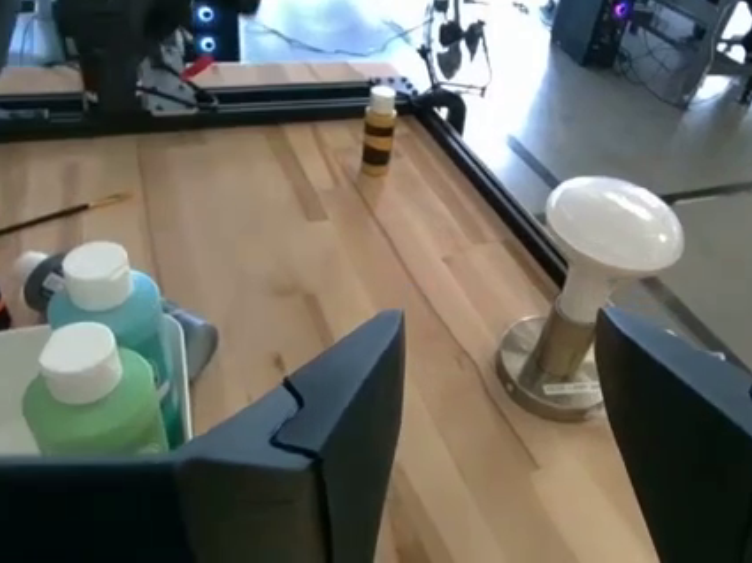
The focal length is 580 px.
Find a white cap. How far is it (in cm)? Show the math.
Pixel: (82, 369)
Endpoints: (70, 324), (89, 402)
Size in pixels = √((89 − 70)² + (402 − 324)²) = 80 px
Real size ≈ 3.3 cm
Distance = focal length × real size ÷ size in pixels = 580 × 3.3 ÷ 80 = 23.9 cm
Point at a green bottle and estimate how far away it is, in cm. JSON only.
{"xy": [91, 402], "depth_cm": 23.7}
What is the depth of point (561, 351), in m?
0.448
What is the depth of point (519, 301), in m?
0.549
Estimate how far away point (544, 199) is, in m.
2.311
